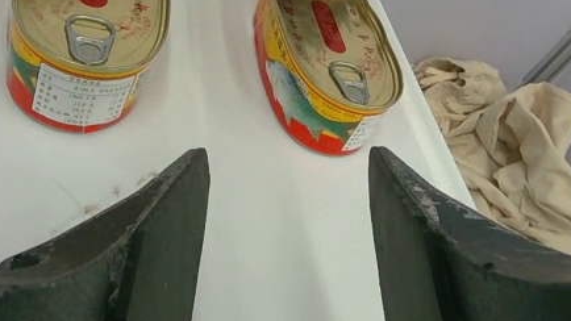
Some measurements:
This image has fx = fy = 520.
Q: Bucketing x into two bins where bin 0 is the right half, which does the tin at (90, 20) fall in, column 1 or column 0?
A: Column 1
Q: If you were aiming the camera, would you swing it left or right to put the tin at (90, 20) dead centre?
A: Left
